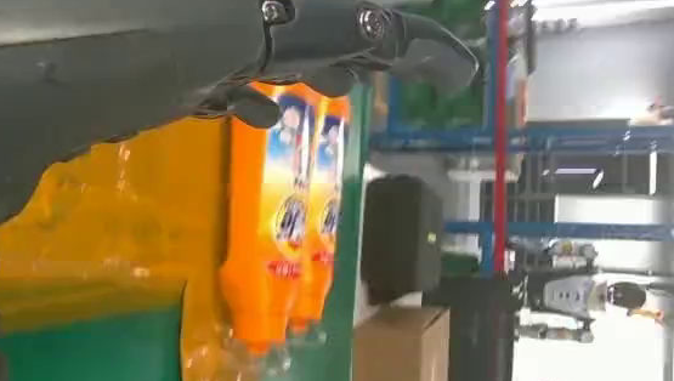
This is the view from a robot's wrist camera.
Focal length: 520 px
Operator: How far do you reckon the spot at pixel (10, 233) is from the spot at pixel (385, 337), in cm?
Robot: 63.3 cm
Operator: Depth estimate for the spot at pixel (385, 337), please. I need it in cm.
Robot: 83.3 cm
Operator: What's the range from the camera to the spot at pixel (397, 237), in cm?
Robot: 88.8 cm
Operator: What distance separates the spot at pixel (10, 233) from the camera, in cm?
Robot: 30.1 cm
